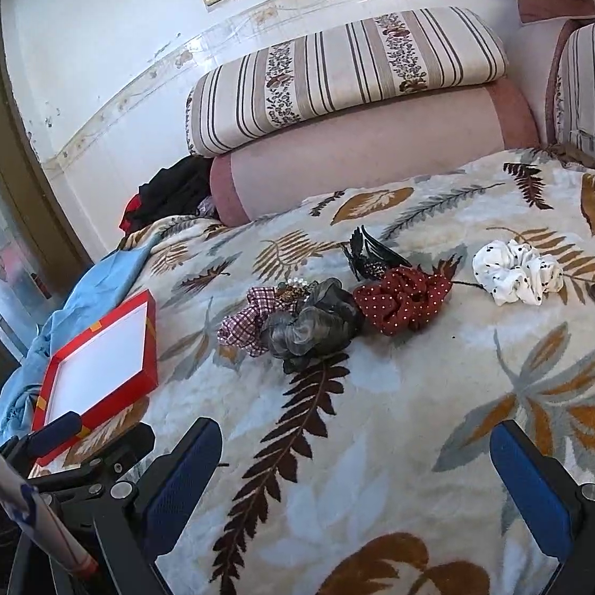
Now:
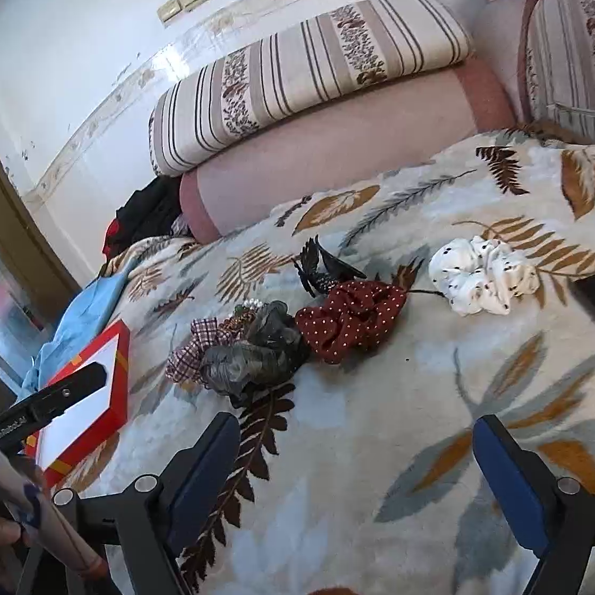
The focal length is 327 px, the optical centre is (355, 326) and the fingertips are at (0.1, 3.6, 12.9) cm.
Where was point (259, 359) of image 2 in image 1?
[327, 324]
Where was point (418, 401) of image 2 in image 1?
[466, 371]
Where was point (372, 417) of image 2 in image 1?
[426, 383]
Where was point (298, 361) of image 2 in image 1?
[353, 333]
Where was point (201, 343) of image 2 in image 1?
[260, 309]
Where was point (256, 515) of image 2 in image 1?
[314, 470]
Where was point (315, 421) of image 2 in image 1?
[371, 386]
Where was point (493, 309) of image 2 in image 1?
[528, 299]
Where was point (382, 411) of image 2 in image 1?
[434, 378]
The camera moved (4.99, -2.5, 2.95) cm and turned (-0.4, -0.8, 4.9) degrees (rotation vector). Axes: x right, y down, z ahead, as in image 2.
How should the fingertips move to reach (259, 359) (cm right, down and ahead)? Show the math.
Match in image 1: (327, 324)
Lens distortion: small
With the camera's turn undone = (327, 324) rotated by (0.4, 0.8, -4.9) degrees = (331, 324)
Shift in x = 331 - 259 = 72 px
Pixels from centre = 331 - 355 = -24 px
Depth = (focal length * move right - pixels from centre * move ahead) / shift = (327 * 4.99 - (-24) * 2.95) / 72 = (1631.73 - (-70.8)) / 72 = 1702.53 / 72 = 23.6 cm
Right of the camera ≈ -7.2 cm
Down from the camera ≈ 2.5 cm
From the fingertips = (right, down, depth) - fingertips = (-7.2, 2.5, 23.6) - (0.1, 3.6, 12.9) = (-7.3, -1.1, 10.7) cm
Would closing now pinch that exact spot? no
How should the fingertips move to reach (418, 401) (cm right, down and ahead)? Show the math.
Match in image 1: (466, 371)
Lens distortion: too large to triangulate
Depth ≈ 21.3 cm
Right of the camera = (x - centre x) * depth / focal length = (418 - 355) * 21.3 / 327 = 4.1 cm
Down from the camera = (y - centre y) * depth / focal length = (401 - 326) * 21.3 / 327 = 4.9 cm
From the fingertips = (right, down, depth) - fingertips = (4.1, 4.9, 21.3) - (0.1, 3.6, 12.9) = (4.0, 1.3, 8.4) cm
Would closing now pinch that exact spot? no
